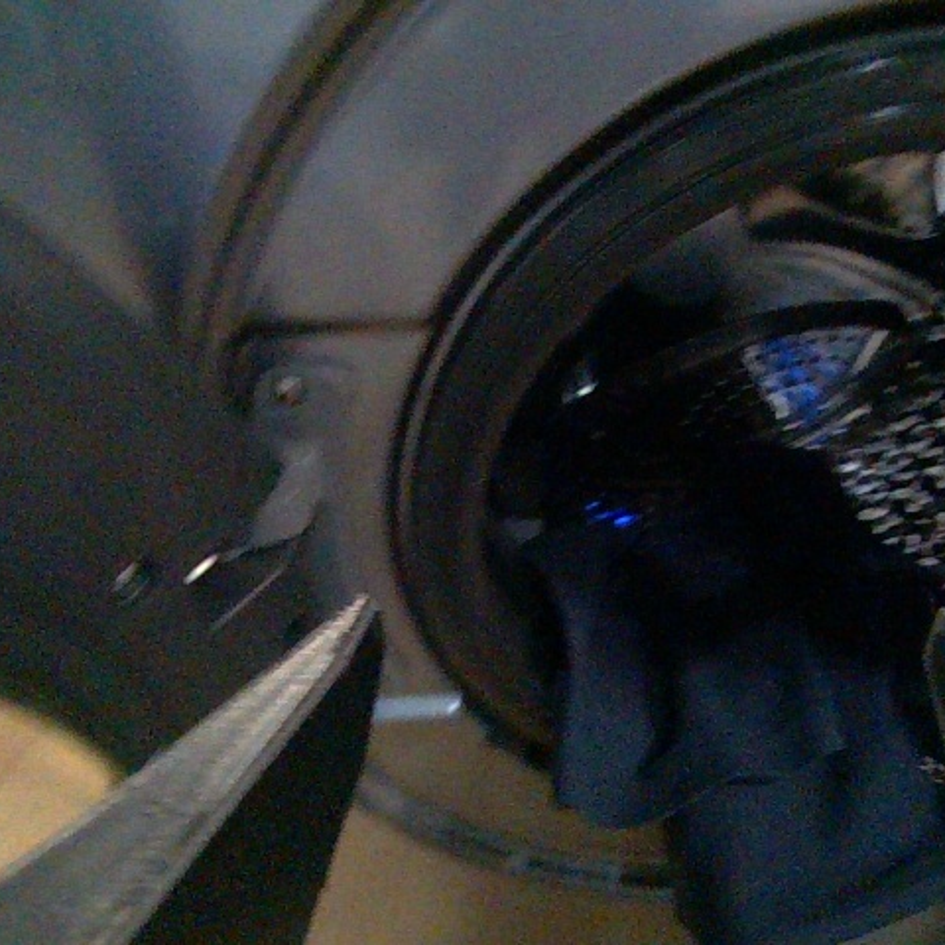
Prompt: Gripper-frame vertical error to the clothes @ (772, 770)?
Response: Down by 24.7 cm

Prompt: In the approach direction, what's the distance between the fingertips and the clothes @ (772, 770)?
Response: 18.3 cm

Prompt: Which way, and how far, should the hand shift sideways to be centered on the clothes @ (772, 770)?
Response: Right by 8.7 cm

